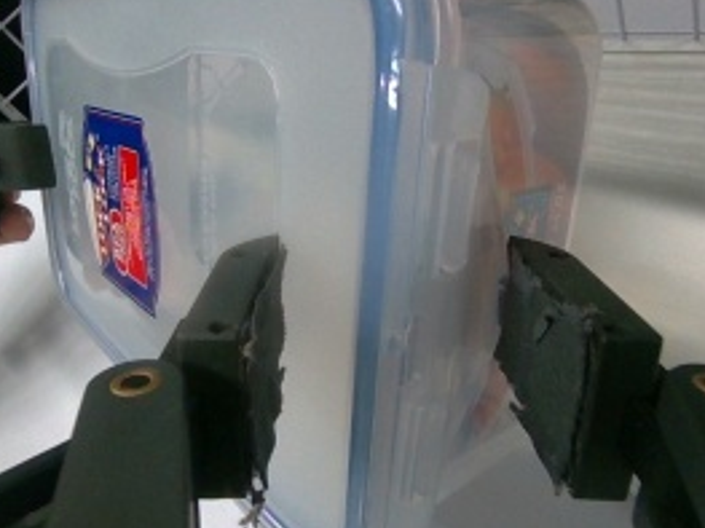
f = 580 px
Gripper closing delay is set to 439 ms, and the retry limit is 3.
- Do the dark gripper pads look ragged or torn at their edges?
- Yes, the edges of the pads look ragged and torn.
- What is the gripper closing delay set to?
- 439 ms
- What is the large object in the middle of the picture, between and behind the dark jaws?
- It is a translucent plastic storage container with a lid.
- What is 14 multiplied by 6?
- 14 multiplied by 6 is 84.
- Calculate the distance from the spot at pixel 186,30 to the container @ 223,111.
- 0.8 inches
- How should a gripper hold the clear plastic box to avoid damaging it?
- Close gently and evenly on its firm rim or sides, without squeezing hard enough to bend the plastic.
